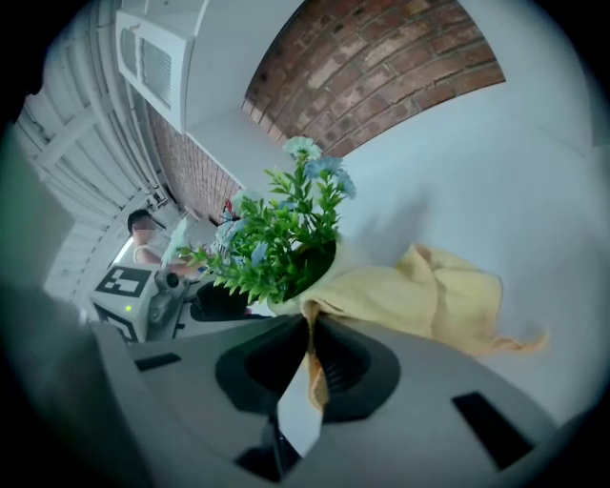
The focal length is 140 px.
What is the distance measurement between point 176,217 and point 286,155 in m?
3.738

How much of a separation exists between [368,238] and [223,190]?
4.499ft

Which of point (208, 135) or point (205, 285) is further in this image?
point (208, 135)

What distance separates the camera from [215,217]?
6.358 feet

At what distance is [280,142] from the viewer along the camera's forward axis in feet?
1.851

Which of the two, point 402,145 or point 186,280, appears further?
point 402,145

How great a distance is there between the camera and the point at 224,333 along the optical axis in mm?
65

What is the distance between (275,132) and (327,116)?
0.825 feet

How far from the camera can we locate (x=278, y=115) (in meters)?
0.461

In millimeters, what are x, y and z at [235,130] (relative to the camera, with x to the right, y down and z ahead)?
(-257, -404, 402)

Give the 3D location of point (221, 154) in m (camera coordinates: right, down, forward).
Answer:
(-0.274, -0.281, 0.373)

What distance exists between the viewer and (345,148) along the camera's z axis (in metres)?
0.468

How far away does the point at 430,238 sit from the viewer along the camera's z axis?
14.6 cm

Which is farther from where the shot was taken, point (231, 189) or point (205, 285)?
point (231, 189)

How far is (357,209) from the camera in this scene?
12.22 inches

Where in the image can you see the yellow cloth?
(424,294)

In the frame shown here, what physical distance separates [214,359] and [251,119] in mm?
691

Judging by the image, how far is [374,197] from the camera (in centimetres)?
29.1
